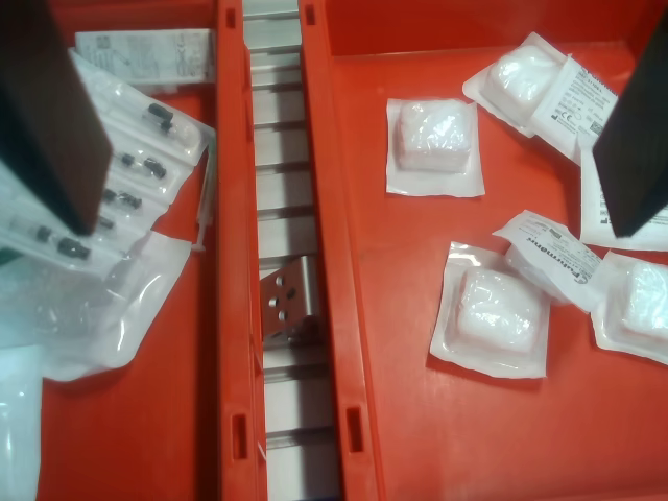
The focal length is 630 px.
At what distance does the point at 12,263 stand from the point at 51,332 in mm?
48

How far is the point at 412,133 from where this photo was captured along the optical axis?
461mm

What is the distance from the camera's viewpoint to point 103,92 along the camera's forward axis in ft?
1.558

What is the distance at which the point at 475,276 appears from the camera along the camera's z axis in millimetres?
403

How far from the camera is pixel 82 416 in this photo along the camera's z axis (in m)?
0.385

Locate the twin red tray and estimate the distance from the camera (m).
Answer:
[125, 437], 0.380 m

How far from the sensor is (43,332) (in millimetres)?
394

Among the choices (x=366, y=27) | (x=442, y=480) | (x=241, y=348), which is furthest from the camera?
(x=366, y=27)

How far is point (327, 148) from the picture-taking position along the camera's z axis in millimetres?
395

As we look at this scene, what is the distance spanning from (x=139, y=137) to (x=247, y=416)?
9.78 inches

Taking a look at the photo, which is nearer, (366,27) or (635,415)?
(635,415)

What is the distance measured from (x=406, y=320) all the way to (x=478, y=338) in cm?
5.1

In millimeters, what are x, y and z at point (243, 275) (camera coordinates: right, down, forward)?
(-50, 17, 352)

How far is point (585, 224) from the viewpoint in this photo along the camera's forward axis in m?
0.431

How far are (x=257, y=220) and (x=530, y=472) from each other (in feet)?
0.780

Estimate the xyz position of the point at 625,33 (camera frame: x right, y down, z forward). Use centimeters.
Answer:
(24.4, -17.6, 53.8)

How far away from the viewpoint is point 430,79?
20.43 inches

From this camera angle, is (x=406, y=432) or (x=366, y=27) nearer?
(x=406, y=432)
